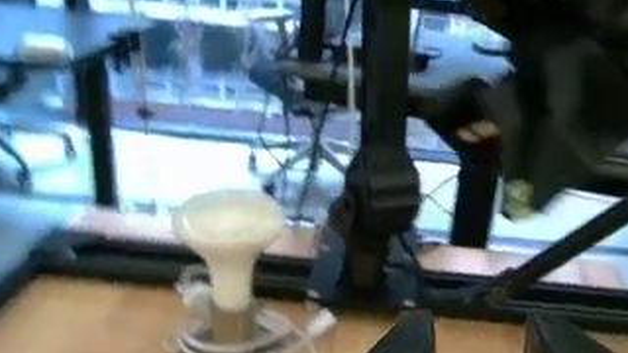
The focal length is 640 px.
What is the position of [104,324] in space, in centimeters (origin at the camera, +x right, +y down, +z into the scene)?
(-20.9, 15.2, 67.3)

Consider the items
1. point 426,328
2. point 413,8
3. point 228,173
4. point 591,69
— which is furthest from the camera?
point 228,173

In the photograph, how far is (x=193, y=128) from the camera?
11.382 feet

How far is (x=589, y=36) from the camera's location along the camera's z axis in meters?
0.333

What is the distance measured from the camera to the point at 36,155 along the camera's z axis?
11.341 ft

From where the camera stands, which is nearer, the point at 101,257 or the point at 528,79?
the point at 528,79

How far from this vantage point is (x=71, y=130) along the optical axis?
11.825ft

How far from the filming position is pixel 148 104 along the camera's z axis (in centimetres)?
345.1

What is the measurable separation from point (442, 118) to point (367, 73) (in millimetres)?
88

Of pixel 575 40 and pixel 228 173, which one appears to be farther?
pixel 228 173

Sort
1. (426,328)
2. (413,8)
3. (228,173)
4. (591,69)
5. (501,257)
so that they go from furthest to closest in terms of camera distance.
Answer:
1. (228,173)
2. (501,257)
3. (413,8)
4. (591,69)
5. (426,328)

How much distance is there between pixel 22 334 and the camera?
65.2cm

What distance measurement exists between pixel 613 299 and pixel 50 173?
3.022 m

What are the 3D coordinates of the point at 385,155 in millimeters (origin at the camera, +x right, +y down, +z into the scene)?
(75, -21, 658)

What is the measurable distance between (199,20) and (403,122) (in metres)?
2.799

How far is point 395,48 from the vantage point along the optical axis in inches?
24.02

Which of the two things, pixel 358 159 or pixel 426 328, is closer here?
pixel 426 328

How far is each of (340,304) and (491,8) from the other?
445 mm

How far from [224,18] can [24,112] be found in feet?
3.857

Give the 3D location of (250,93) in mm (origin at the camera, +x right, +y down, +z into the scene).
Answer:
(-308, -418, 3375)

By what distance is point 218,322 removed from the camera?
59.9 centimetres

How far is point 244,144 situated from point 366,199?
2816 mm

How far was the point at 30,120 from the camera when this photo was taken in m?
3.565
